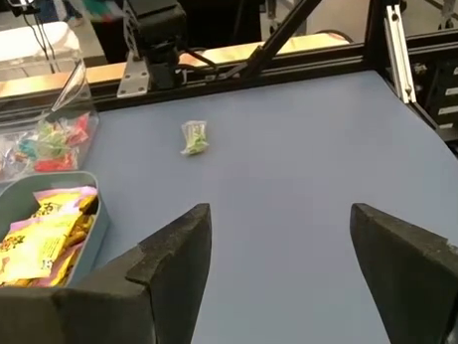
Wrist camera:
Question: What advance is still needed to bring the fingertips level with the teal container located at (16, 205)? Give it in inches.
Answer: I'd say 8.3 inches.

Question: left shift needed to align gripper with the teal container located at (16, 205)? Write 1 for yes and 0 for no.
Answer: 1

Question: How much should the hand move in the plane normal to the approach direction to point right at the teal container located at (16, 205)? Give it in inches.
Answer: Shift 10.4 inches to the left and 3.9 inches down.

